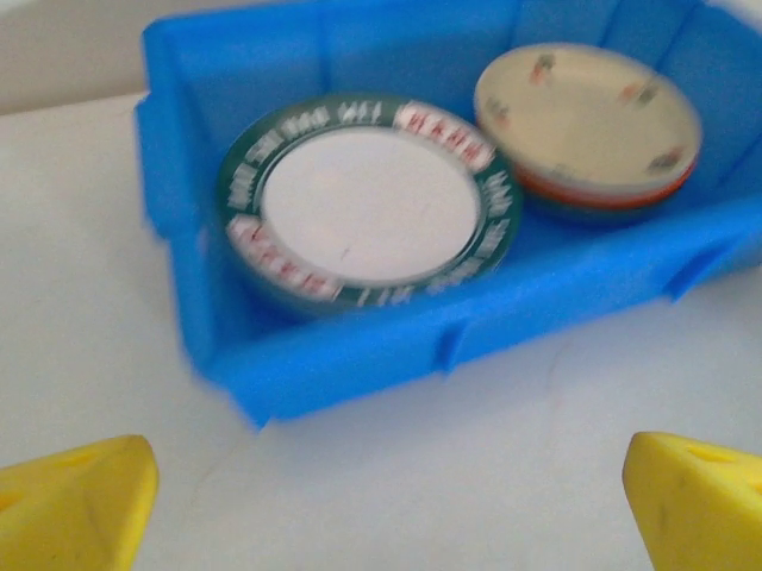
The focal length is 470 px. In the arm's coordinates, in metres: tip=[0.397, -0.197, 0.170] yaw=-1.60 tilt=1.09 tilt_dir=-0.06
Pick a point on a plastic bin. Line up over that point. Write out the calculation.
Plastic bin: at (223, 68)
Spot straight below the gripper: (370, 553)
Offset right in the picture ≈ -0.100 m
Offset up in the picture ≈ 0.258 m
Picture right, in the arm's axes = (cos(yaw), sin(yaw)) = (cos(-1.60), sin(-1.60)) = (-0.029, -1.000)
Picture up, in the arm's axes = (-sin(yaw), cos(yaw)) = (1.000, -0.029)
Move = offset right × picture right + offset up × picture up = -0.100 × (-0.029, -1.000) + 0.258 × (1.000, -0.029) = (0.261, 0.093) m
Target = tip + move = (0.397, -0.197) + (0.261, 0.093) = (0.658, -0.104) m
Distance to move = √(0.261² + 0.093²) = 0.277 m
Lined up already (within 0.02 m)? 0.277 ≥ 0.02, so no
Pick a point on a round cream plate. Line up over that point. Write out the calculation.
Round cream plate: at (586, 119)
Spot straight below the gripper: (370, 553)
Offset right in the picture ≈ 0.153 m
Offset up in the picture ≈ 0.274 m
Picture right, in the arm's axes = (cos(yaw), sin(yaw)) = (cos(-1.60), sin(-1.60)) = (-0.029, -1.000)
Picture up, in the arm's axes = (-sin(yaw), cos(yaw)) = (1.000, -0.029)
Move = offset right × picture right + offset up × picture up = 0.153 × (-0.029, -1.000) + 0.274 × (1.000, -0.029) = (0.270, -0.161) m
Target = tip + move = (0.397, -0.197) + (0.270, -0.161) = (0.667, -0.358) m
Distance to move = √(0.270² + (-0.161)²) = 0.314 m
Lined up already (within 0.02 m)? 0.314 ≥ 0.02, so no
